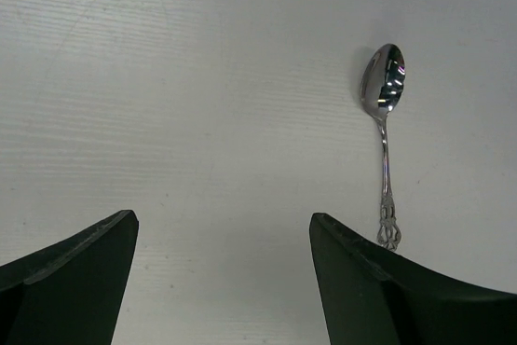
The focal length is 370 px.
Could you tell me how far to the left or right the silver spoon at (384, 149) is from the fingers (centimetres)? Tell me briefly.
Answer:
Best guess: 12.0 centimeters to the right.
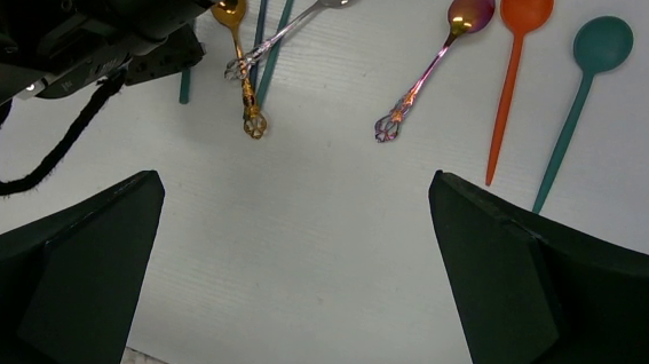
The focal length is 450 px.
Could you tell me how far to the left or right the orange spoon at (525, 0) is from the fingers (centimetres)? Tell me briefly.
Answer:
Best guess: 19.1 centimeters to the right.
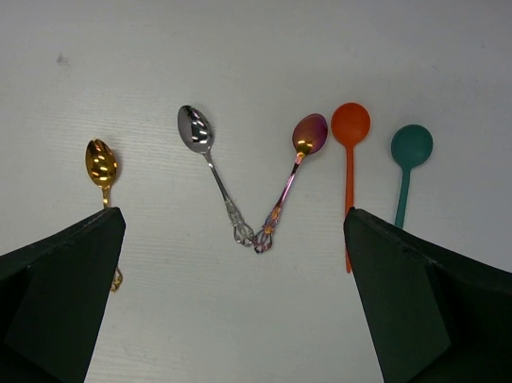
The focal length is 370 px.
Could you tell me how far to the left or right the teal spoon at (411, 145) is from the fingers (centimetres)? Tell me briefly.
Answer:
Best guess: 18.3 centimeters to the right.
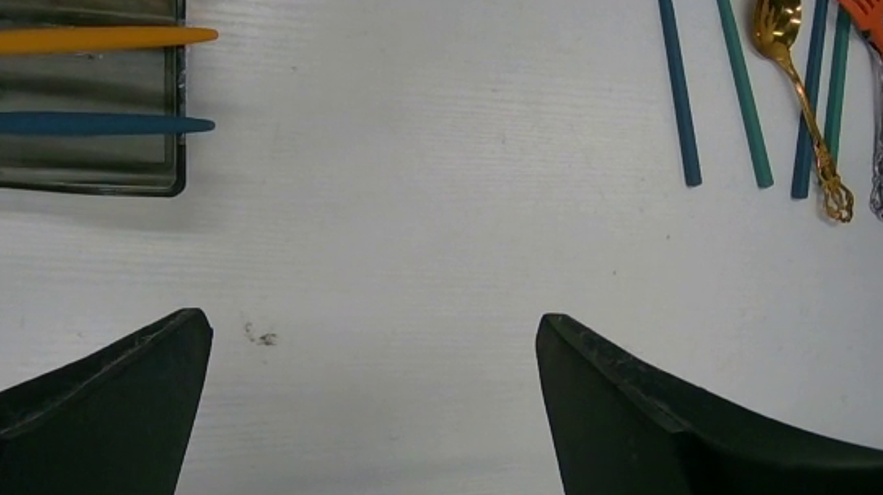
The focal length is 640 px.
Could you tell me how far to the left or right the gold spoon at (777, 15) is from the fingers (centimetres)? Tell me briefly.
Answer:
Best guess: 21.5 centimeters to the right.
